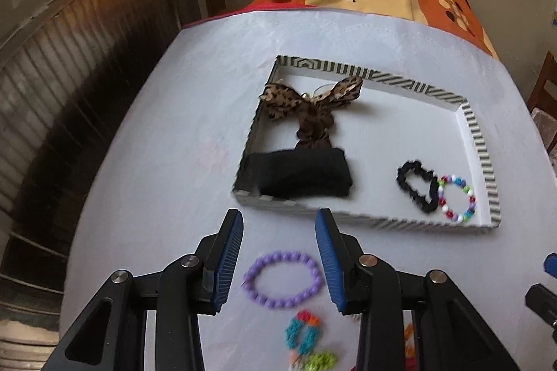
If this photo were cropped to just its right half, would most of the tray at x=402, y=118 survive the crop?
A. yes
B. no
A. yes

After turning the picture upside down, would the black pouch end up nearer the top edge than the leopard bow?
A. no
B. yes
B. yes

